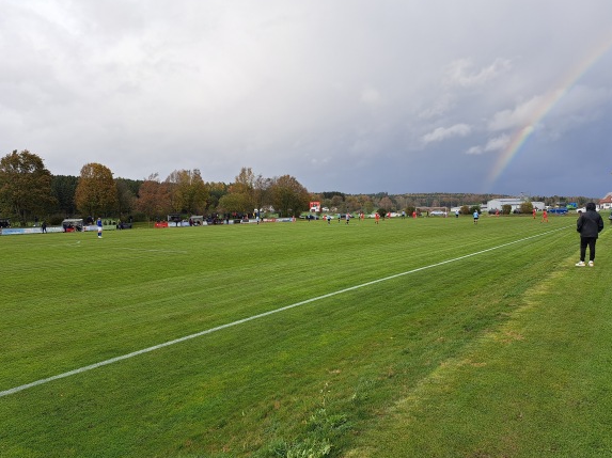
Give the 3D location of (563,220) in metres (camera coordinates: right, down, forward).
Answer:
(37.50, -1.22, 58.54)

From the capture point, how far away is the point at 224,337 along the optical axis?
23.4 ft

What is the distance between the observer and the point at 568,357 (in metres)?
5.34

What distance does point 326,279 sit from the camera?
1291 centimetres

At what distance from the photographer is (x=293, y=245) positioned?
2634cm

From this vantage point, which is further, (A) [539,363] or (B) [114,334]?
(B) [114,334]

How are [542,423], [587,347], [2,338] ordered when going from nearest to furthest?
1. [542,423]
2. [587,347]
3. [2,338]

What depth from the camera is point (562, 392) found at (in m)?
4.34

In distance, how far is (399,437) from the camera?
361cm

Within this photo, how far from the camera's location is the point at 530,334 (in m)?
6.33

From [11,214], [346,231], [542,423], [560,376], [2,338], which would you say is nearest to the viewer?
[542,423]

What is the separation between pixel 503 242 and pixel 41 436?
24.8 meters

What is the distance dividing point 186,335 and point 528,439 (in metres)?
5.62

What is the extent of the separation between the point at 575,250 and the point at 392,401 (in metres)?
18.1

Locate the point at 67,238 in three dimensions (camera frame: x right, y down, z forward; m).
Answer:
(-23.52, 0.97, 39.19)

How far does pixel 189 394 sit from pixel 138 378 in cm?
103

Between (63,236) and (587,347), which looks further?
(63,236)

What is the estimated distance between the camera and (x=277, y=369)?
563cm

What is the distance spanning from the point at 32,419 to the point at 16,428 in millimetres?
206

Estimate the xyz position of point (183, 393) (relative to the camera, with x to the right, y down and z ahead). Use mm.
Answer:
(-1546, 2072, 5019)

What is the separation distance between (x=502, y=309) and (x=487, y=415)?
4831 mm

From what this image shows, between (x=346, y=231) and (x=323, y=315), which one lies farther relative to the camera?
(x=346, y=231)

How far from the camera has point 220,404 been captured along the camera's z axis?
4.68 meters
